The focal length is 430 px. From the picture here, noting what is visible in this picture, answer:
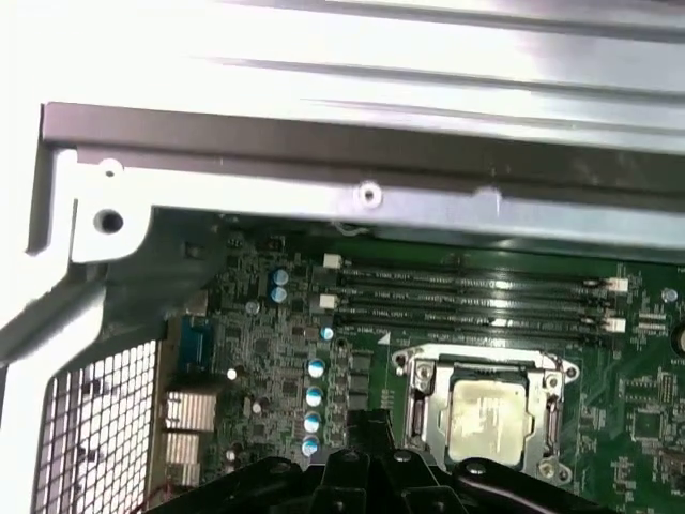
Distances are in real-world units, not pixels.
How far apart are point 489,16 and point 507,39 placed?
18 mm

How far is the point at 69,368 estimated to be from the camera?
98mm

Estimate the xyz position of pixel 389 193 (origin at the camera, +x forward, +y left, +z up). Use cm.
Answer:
(8.2, -0.9, 1.3)

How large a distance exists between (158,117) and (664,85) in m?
0.294

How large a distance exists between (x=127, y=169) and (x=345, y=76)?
0.196 m

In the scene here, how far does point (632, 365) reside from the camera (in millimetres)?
234

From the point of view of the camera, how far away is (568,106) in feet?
0.830

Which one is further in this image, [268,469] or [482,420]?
[482,420]

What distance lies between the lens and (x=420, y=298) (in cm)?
23.1

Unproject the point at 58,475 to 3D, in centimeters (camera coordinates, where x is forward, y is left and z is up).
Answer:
(12.7, 8.6, -6.5)

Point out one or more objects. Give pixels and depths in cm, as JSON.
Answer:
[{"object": "square dark metal-framed socket", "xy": [422, 408], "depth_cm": 22.6}]

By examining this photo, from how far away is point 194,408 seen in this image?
201 mm

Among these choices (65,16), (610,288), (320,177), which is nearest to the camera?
(320,177)

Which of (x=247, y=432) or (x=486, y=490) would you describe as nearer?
(x=486, y=490)

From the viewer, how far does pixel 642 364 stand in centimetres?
23.4

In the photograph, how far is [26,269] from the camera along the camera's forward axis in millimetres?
82

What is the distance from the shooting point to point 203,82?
0.812ft

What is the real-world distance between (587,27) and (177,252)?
0.890 feet
